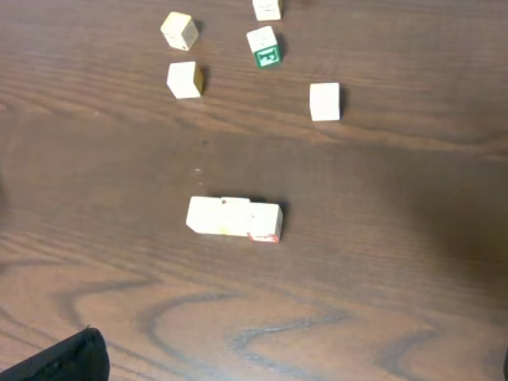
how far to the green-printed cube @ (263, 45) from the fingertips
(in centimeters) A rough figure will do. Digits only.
43

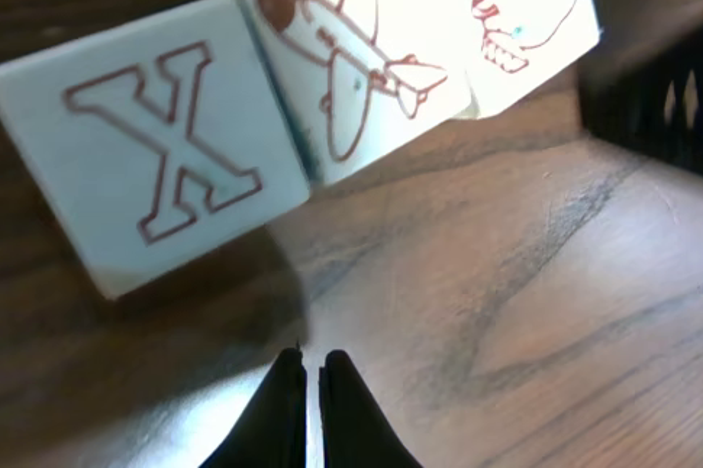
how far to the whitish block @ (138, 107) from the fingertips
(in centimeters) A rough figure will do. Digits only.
6

